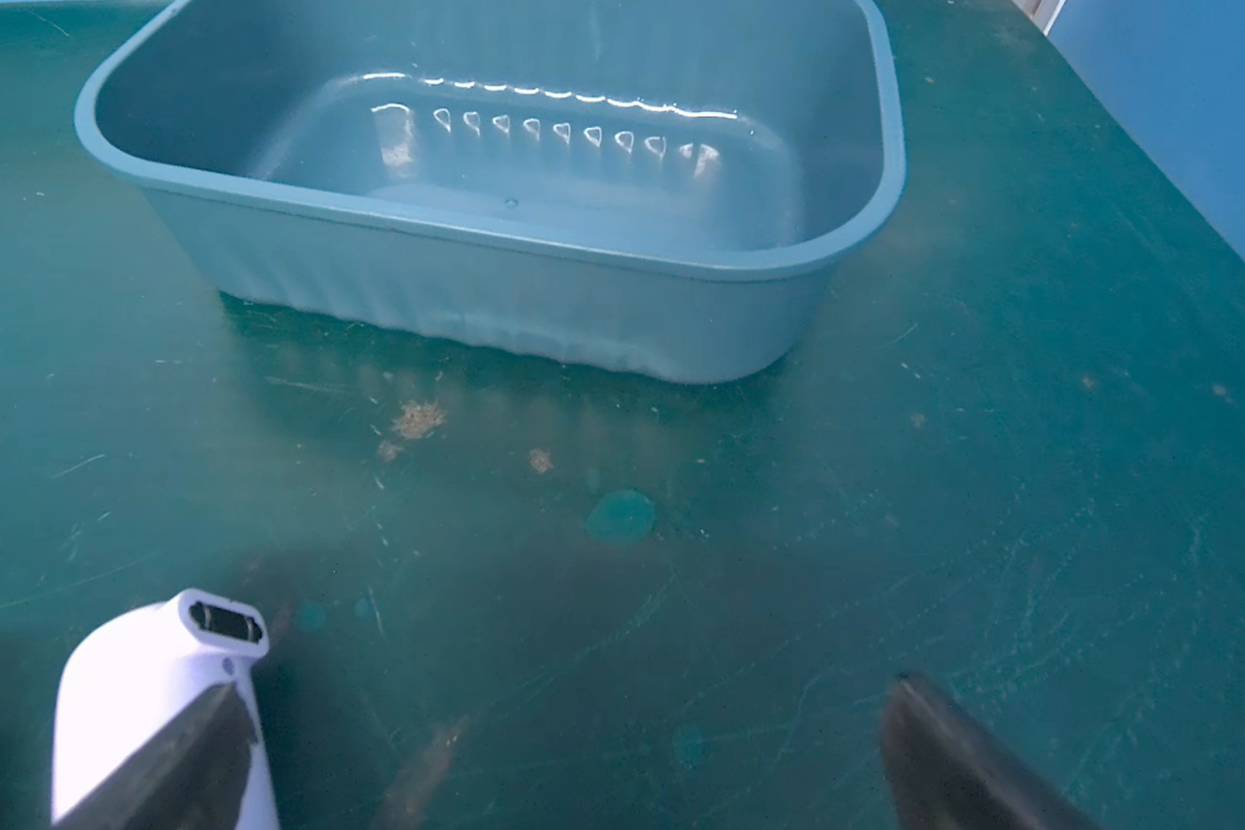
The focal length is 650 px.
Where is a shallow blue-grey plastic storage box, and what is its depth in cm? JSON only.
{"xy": [554, 144], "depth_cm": 29.4}
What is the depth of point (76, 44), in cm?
36.4
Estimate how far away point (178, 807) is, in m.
0.08
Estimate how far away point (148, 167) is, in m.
0.18
